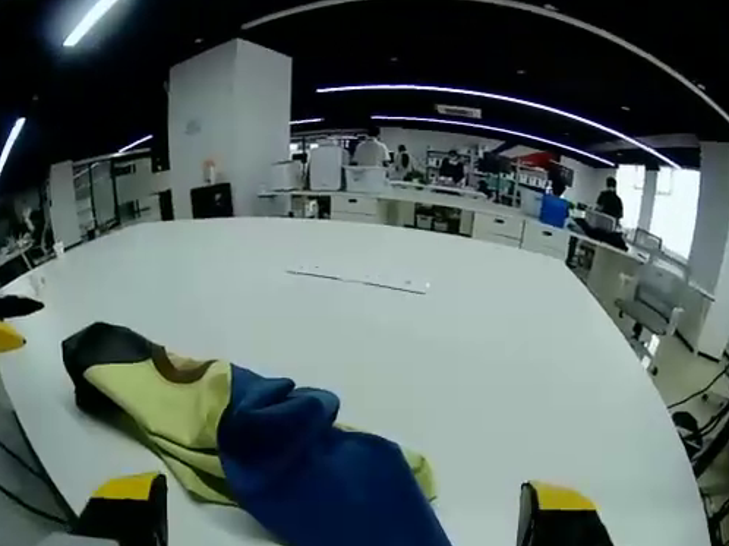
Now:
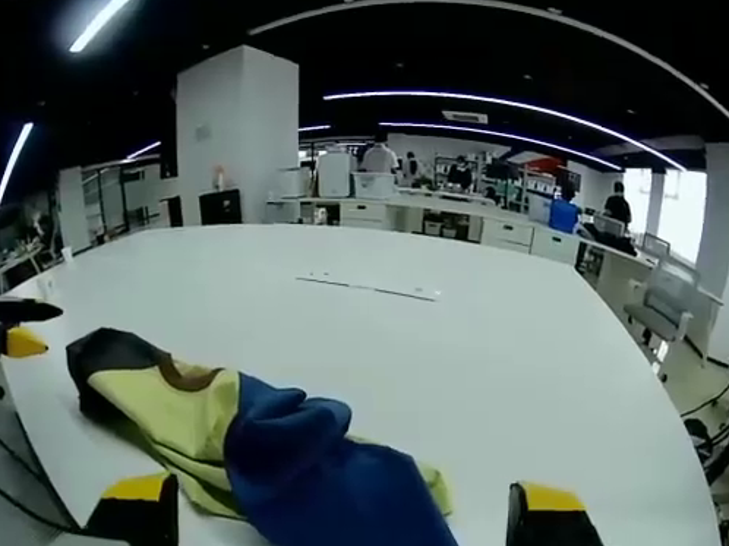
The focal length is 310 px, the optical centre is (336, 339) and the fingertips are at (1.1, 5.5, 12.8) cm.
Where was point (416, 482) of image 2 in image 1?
[402, 468]
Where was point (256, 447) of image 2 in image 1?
[247, 436]
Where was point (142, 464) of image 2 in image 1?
[138, 455]
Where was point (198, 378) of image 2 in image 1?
[191, 370]
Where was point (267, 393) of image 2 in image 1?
[258, 383]
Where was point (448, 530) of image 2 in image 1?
[433, 514]
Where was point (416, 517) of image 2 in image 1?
[403, 502]
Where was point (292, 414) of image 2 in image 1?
[281, 403]
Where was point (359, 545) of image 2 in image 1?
[348, 528]
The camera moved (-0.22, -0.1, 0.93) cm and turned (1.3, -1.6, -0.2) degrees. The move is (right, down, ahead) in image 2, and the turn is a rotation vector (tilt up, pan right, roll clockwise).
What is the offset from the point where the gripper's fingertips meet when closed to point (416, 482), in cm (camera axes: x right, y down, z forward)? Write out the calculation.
Same point in image 1: (402, 468)
Lens distortion: too large to triangulate
Estimated depth ≈ 20.2 cm
Right of the camera ≈ 5.8 cm
Down from the camera ≈ 10.3 cm
Offset = (right, down, depth) - fingertips = (5.8, 10.3, 20.2) - (1.1, 5.5, 12.8) = (4.7, 4.8, 7.4) cm
Would closing now pinch that exact spot? no
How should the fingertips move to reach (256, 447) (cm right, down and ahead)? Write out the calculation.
Same point in image 1: (247, 436)
Lens distortion: small
With the camera's turn undone = (247, 436) rotated by (-1.3, 1.6, 0.2) degrees = (255, 443)
Parallax in y = 443 - 447 = -4 px, too small to triangulate
Estimated depth ≈ 18.9 cm
Right of the camera ≈ -5.3 cm
Down from the camera ≈ 7.1 cm
Offset = (right, down, depth) - fingertips = (-5.3, 7.1, 18.9) - (1.1, 5.5, 12.8) = (-6.4, 1.6, 6.1) cm
Would closing now pinch that exact spot? no
